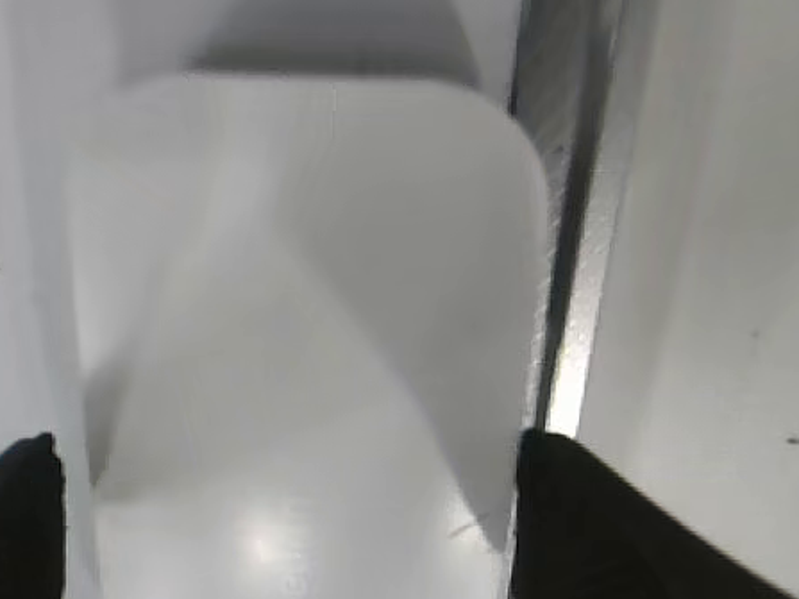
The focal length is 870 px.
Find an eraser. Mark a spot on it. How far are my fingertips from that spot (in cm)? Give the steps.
Where the fingertips would meet: pixel (285, 491), depth ≈ 12.1 cm
Eraser: pixel (308, 374), depth ≈ 12.4 cm
Forward = object depth - fingertip depth = 12.4 - 12.1 = 0.3 cm
Right of the fingertips ≈ 0.3 cm
Down from the fingertips ≈ -1.6 cm
Total distance = sqrt(forward^2 + right^2 + down^2) = sqrt(0.3^2 + 0.3^2 + (-1.6)^2) = 1.7 cm
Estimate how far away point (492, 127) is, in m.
0.11
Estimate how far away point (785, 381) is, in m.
0.16
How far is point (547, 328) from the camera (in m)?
0.15
